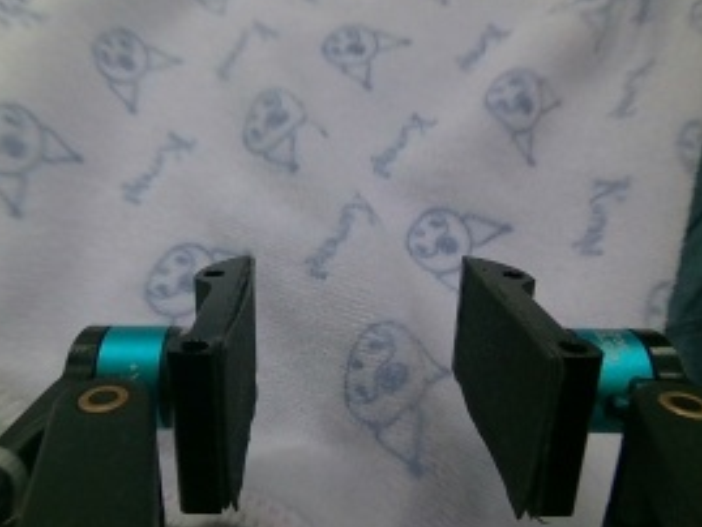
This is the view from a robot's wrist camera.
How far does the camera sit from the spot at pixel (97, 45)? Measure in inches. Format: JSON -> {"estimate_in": 7.2}
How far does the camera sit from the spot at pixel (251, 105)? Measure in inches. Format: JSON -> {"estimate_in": 6.9}
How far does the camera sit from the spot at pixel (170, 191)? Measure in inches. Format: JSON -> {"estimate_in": 6.2}
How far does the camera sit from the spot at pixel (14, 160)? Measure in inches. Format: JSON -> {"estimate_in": 6.1}
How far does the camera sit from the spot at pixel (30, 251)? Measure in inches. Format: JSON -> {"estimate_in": 5.6}
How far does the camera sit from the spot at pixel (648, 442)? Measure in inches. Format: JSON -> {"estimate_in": 2.6}
